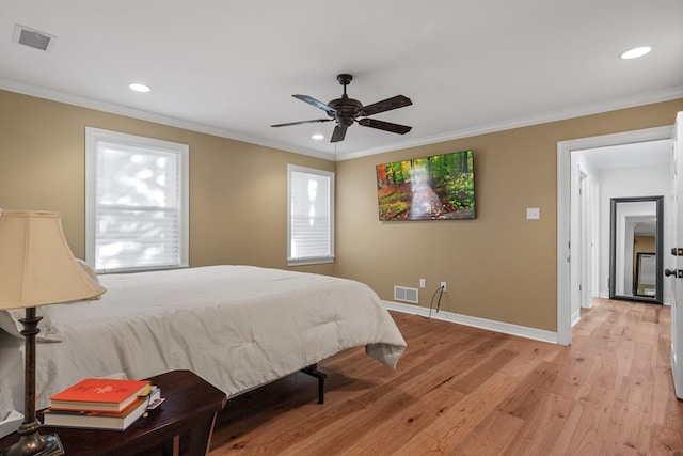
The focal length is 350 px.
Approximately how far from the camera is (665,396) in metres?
2.43

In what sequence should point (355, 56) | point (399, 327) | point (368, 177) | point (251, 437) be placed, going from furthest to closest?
1. point (368, 177)
2. point (399, 327)
3. point (355, 56)
4. point (251, 437)

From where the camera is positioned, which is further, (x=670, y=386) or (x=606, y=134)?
(x=606, y=134)

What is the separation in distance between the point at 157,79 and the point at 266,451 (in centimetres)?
285

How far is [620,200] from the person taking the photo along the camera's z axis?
236 inches

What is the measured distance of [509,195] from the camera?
3955mm

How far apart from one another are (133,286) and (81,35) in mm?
1662

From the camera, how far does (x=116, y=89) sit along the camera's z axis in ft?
10.1

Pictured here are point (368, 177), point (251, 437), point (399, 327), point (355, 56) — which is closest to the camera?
point (251, 437)

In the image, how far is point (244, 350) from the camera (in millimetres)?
1852

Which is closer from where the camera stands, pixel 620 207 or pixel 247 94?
pixel 247 94

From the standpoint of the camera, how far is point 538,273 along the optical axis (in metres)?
3.73

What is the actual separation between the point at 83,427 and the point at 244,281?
1.56 m

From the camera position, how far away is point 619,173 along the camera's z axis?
604 centimetres

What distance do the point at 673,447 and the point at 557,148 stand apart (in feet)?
8.81

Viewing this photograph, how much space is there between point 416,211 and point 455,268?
35.4 inches

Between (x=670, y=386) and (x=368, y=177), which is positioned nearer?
(x=670, y=386)

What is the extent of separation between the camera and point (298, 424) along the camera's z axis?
2.07 m

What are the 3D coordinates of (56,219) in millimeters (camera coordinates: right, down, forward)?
(-757, -23, 921)

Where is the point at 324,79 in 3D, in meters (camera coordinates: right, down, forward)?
(-0.14, -1.23, 2.87)

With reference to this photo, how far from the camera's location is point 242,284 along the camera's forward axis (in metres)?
2.42

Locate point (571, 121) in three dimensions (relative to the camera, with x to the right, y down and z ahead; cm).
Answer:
(234, -108, 353)

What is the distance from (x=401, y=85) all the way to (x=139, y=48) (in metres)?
2.00
